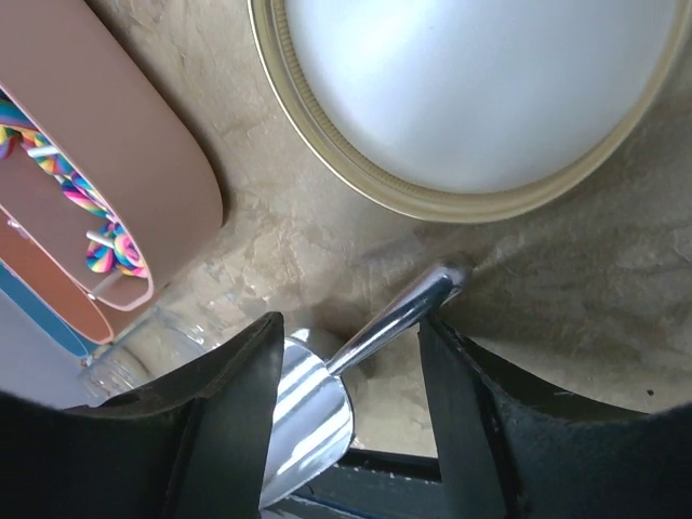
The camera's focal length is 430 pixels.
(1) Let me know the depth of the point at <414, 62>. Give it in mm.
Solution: 92 millimeters
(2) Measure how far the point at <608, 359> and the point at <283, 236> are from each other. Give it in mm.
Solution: 113 millimeters
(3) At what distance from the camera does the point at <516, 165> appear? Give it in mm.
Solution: 94 millimeters
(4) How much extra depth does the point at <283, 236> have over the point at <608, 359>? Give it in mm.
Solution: 46 millimeters
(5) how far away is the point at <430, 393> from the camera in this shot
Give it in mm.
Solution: 128 millimeters
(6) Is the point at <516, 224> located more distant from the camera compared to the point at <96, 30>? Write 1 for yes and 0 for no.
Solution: 0
